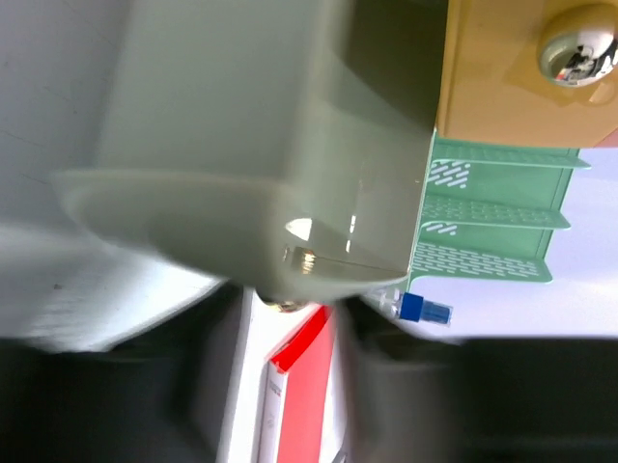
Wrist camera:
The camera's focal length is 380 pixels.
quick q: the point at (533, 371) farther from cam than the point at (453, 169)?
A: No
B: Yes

A

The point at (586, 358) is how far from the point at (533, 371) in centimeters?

0.5 cm

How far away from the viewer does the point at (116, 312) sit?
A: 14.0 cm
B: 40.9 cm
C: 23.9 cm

A

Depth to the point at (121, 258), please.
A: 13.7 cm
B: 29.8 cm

A

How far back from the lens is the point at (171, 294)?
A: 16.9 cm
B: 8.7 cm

A

